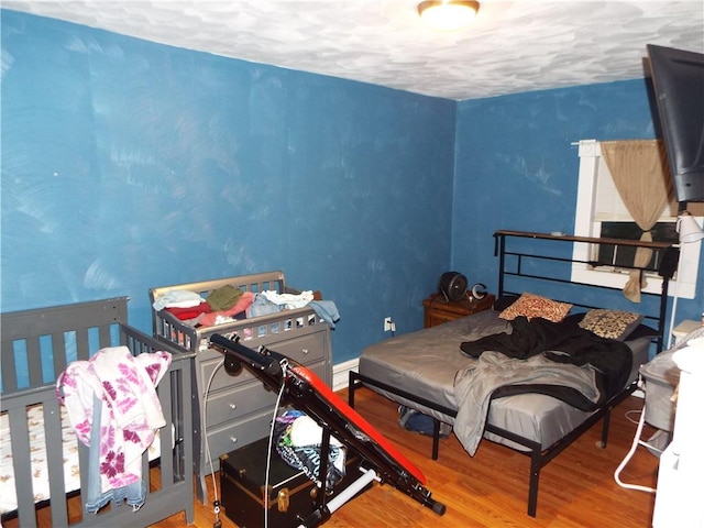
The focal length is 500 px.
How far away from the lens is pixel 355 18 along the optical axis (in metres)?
2.27

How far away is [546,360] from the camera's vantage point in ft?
9.40

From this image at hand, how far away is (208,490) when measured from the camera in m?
2.57

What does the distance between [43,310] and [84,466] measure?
87 cm

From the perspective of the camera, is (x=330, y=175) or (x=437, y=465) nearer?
(x=437, y=465)

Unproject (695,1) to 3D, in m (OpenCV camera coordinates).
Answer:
(1.42, -1.08, 2.05)

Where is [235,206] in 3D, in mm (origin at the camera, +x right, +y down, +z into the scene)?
(-729, -363, 3117)

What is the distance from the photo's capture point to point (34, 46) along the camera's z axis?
229cm

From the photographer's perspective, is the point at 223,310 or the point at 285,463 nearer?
the point at 285,463

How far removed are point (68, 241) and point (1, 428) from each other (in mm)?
900

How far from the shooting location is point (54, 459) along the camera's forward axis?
1856 millimetres

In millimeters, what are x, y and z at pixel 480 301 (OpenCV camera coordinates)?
(1107, 328, 4285)

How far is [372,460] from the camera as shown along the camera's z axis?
1.92 meters

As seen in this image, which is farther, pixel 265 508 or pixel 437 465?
pixel 437 465

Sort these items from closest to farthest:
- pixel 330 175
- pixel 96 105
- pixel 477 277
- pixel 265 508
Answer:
pixel 265 508 → pixel 96 105 → pixel 330 175 → pixel 477 277

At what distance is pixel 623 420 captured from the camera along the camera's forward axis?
3350 millimetres

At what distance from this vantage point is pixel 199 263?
2.99 metres

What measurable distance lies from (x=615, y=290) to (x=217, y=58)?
3285mm

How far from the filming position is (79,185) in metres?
2.49

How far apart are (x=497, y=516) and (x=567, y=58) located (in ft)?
8.52

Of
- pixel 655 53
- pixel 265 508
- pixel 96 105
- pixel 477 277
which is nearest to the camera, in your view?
pixel 655 53

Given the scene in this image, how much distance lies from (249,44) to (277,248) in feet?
4.18

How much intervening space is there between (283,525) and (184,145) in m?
2.05
